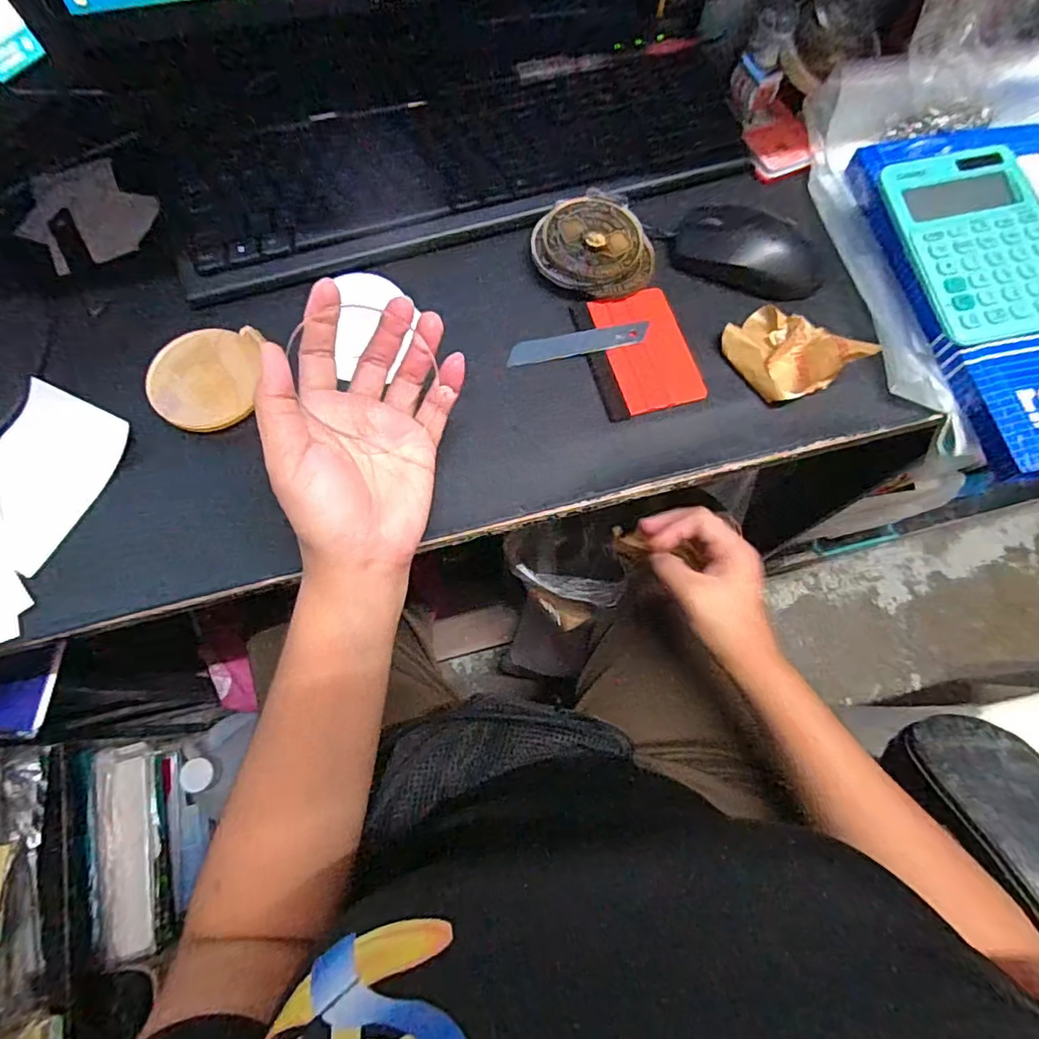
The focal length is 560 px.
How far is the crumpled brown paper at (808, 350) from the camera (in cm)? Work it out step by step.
Opposite edges: (720, 342), (879, 352)
Physical size ≈ 11.0 cm
Apparent size = √((879 − 720)² + (352 − 342)²) = 159 px
Distance from the camera = focal length × physical size / apparent size = 560 × 11.0 / 159 = 38.7 cm
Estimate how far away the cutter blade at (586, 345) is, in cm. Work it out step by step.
Opposite edges: (508, 356), (647, 331)
Physical size ≈ 10.1 cm
Apparent size = √((647 − 508)² + (356 − 331)²) = 141 px
Distance from the camera = focal length × physical size / apparent size = 560 × 10.1 / 141 = 40.1 cm
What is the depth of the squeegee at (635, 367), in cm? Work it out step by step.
Opposite edges: (620, 300), (660, 411)
Physical size ≈ 8.4 cm
Apparent size = √((660 − 620)² + (411 − 300)²) = 118 px
Distance from the camera = focal length × physical size / apparent size = 560 × 8.4 / 118 = 39.9 cm
